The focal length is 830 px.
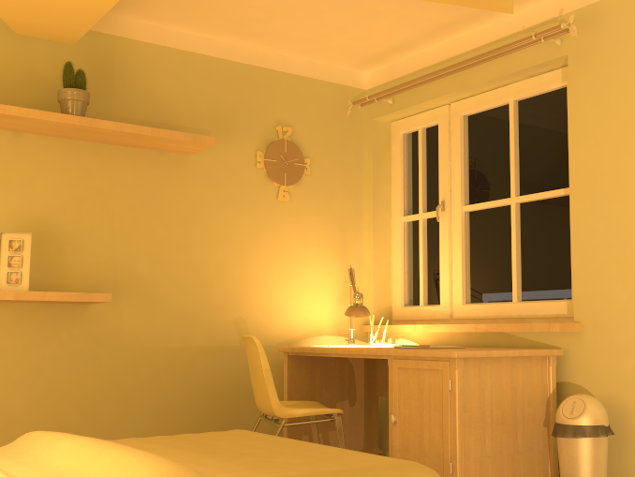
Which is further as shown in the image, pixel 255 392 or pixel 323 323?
pixel 323 323

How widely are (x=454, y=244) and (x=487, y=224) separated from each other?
0.80 feet

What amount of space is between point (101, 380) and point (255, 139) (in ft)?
5.13

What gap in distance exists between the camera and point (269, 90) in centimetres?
478

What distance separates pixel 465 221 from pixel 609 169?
1.07m

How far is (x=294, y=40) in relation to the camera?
182 inches

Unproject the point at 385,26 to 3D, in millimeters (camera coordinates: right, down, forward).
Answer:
(359, -1114, 4398)

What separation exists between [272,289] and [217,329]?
1.33 ft

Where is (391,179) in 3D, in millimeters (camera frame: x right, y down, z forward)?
(464, -366, 5161)

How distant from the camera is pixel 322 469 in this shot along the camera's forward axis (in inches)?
87.3

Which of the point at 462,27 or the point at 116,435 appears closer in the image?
the point at 116,435

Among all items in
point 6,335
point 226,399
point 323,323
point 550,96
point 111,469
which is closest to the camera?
point 111,469

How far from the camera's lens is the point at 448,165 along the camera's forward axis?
15.5 feet

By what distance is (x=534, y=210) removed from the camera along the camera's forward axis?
4203 mm

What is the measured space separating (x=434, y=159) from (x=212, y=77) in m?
1.35

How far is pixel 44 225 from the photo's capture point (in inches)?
157

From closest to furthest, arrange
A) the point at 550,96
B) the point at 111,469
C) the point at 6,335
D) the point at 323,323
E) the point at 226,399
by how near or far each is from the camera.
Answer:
1. the point at 111,469
2. the point at 6,335
3. the point at 550,96
4. the point at 226,399
5. the point at 323,323

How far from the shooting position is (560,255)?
13.3 feet

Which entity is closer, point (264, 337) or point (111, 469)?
point (111, 469)

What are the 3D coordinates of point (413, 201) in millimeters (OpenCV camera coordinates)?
(578, -225, 4989)

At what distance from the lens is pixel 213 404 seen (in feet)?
14.4

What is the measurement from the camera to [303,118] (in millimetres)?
4898

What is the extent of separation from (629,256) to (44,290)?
2.67 m
